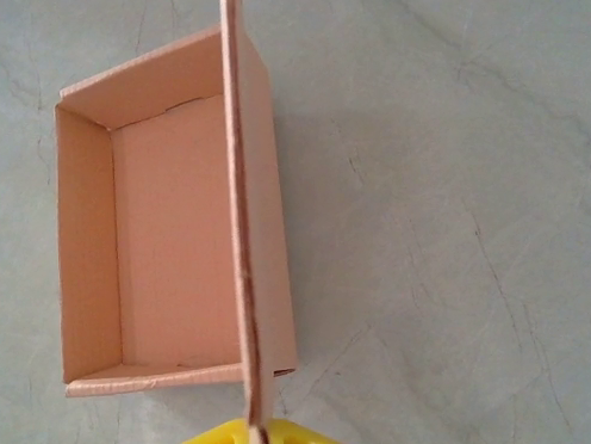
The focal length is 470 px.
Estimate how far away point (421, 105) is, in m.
0.230
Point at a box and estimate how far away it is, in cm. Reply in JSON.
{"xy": [175, 288], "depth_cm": 24.9}
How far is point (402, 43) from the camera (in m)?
0.237
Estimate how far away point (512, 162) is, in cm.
21.5
